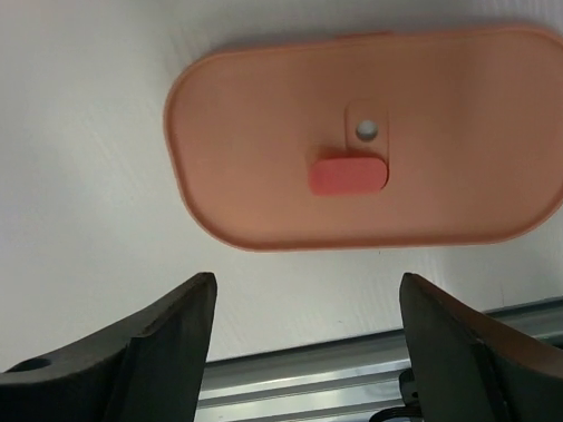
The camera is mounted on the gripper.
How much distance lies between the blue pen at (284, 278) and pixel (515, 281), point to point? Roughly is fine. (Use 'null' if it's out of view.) null
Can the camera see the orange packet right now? No.
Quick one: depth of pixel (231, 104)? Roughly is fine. 20 cm.
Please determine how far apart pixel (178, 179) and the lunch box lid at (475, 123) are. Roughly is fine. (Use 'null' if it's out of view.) 14 cm.
